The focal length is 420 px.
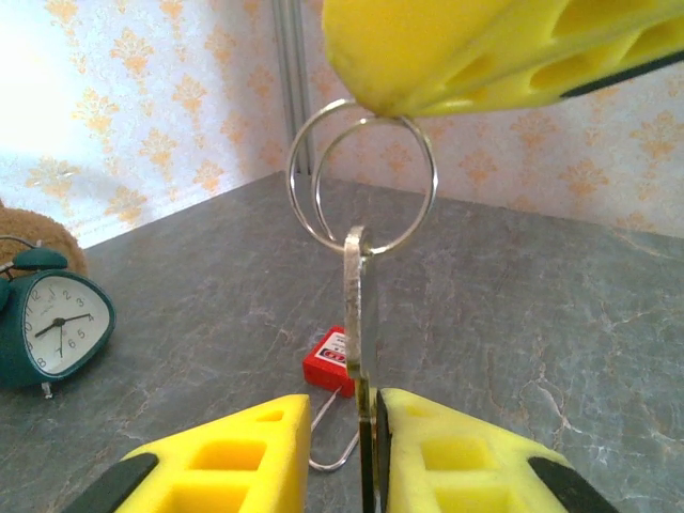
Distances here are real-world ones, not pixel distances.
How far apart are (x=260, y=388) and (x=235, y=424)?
24.4 centimetres

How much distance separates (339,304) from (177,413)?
0.167 metres

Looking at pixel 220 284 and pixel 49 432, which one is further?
pixel 220 284

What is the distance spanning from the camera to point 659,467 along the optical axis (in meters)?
0.233

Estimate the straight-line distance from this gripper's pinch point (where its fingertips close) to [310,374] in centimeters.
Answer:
21.6

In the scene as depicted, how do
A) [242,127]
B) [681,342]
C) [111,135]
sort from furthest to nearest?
[242,127] > [111,135] > [681,342]

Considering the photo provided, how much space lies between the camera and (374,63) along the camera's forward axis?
51 millimetres

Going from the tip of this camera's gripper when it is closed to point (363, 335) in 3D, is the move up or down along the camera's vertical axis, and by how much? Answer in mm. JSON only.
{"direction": "up", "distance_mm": 21}

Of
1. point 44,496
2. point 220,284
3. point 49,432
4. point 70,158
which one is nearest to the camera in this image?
point 44,496

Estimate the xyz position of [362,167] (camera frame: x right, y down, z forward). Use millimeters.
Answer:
(47, -161, 753)

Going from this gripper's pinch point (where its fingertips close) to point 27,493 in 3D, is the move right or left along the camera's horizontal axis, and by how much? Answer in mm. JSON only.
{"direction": "left", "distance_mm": 183}

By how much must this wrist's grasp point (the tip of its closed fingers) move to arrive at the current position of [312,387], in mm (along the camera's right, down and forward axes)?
(-19, 60, 211)

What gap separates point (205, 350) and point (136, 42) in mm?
430

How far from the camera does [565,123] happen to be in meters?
0.523

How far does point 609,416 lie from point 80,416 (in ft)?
1.165

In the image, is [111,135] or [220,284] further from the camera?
[111,135]

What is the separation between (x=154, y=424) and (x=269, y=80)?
616 millimetres

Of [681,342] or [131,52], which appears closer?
[681,342]

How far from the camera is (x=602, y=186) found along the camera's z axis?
52.6 centimetres

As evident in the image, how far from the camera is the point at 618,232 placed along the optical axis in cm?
48.6

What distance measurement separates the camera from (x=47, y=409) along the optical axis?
0.300 m

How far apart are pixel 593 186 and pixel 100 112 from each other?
631 millimetres

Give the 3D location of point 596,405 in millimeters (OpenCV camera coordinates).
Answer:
(171, 97, 273)

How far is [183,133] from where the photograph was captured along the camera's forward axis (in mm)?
622

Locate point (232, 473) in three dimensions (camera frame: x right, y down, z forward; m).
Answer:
(-0.015, 0.031, 0.060)

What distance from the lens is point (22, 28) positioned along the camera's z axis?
1.456ft

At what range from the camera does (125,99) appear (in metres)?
0.544
